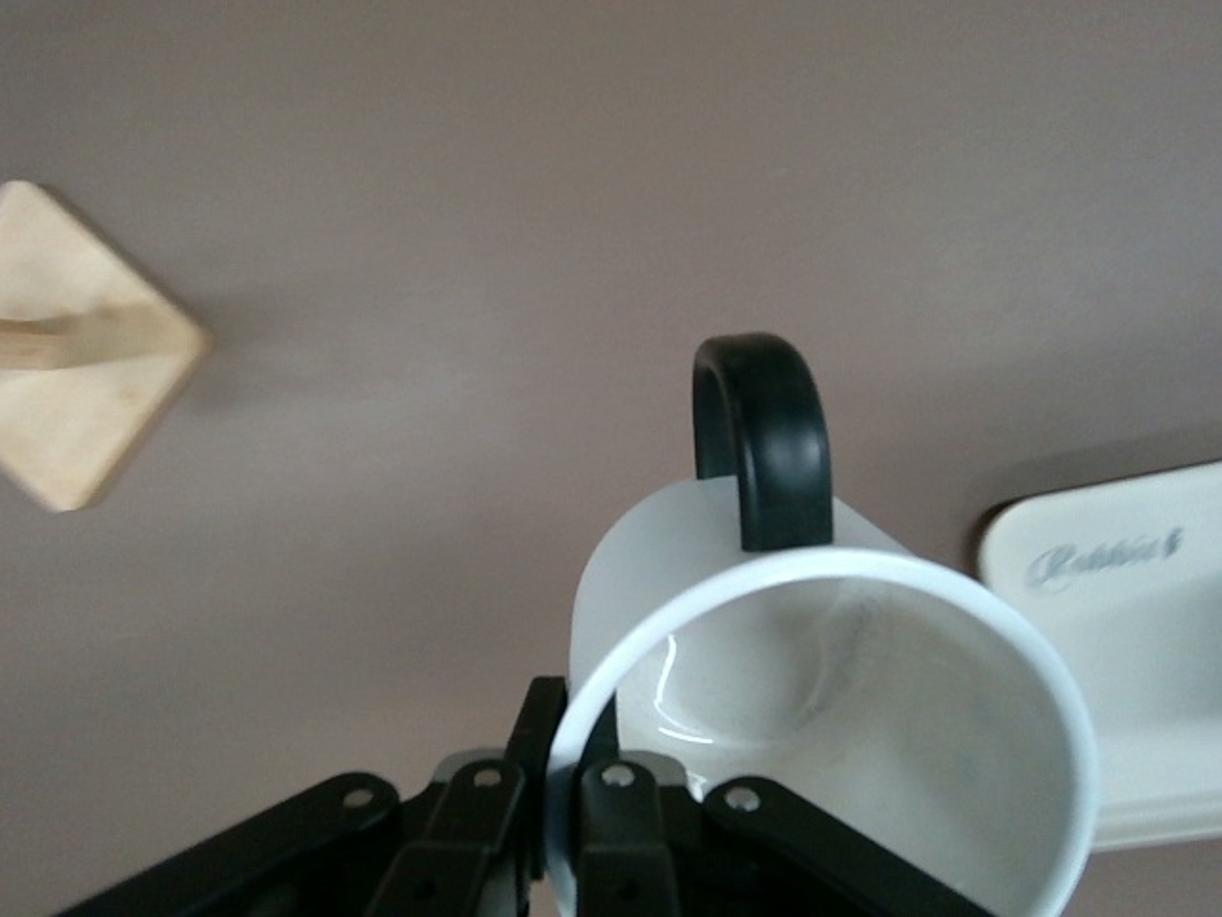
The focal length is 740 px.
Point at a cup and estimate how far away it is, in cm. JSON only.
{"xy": [766, 639], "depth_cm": 20.0}
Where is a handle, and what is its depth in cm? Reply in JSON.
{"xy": [757, 411], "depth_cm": 12.6}
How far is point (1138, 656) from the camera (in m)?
0.438
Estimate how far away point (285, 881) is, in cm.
9.6
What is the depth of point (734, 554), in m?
0.128
